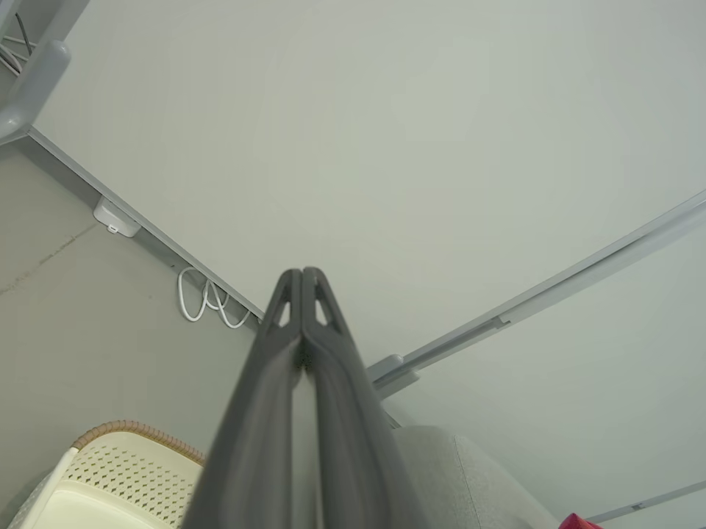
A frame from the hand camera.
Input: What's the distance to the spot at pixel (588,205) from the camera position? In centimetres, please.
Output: Around 75.8cm.
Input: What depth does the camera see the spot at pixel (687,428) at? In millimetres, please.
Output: Around 1202mm.
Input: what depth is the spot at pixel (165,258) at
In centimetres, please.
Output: Around 81.3cm.
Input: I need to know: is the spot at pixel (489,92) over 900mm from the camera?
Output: No.
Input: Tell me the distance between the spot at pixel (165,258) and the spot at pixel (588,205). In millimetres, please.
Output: Around 916mm.
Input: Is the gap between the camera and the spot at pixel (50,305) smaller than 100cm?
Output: Yes.
